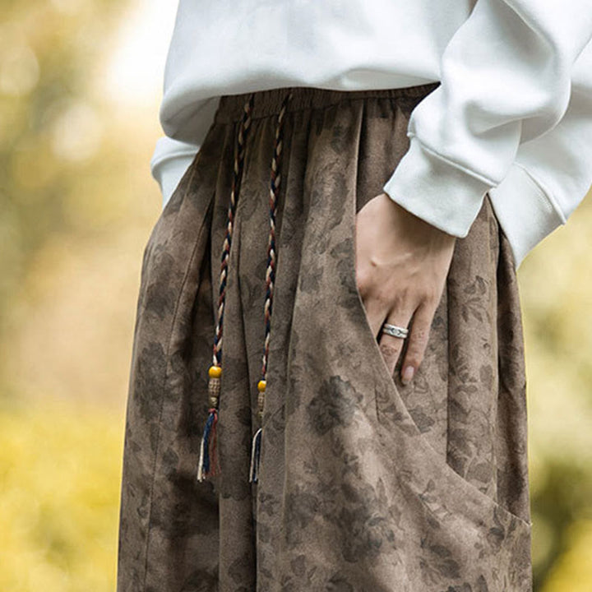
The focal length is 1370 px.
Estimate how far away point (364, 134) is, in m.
1.159
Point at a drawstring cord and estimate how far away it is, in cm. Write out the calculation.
Location: (214, 371)
Endpoints: (217, 473), (253, 94)
Apparent size = √((253 - 217)² + (473 - 94)²) = 381 px
Real size ≈ 33.2 cm
Depth = focal length × real size / apparent size = 1370 × 33.2 / 381 = 119.4 cm
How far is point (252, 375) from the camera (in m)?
1.193
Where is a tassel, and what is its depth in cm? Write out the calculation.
Location: (210, 429)
Endpoints: (202, 480), (216, 366)
Apparent size = √((216 - 202)² + (480 - 366)²) = 115 px
Real size ≈ 10.1 cm
Depth = focal length × real size / apparent size = 1370 × 10.1 / 115 = 120.3 cm
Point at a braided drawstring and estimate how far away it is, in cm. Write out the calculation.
Location: (269, 283)
Endpoints: (256, 480), (289, 92)
Apparent size = √((289 - 256)² + (480 - 92)²) = 389 px
Real size ≈ 33.6 cm
Depth = focal length × real size / apparent size = 1370 × 33.6 / 389 = 118.3 cm
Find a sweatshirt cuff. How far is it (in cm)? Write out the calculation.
Location: (437, 189)
Endpoints: (397, 165), (477, 214)
Apparent size = √((477 - 397)² + (214 - 165)²) = 94 px
Real size ≈ 7.4 cm
Depth = focal length × real size / apparent size = 1370 × 7.4 / 94 = 107.9 cm
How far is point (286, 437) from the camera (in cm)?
111.2
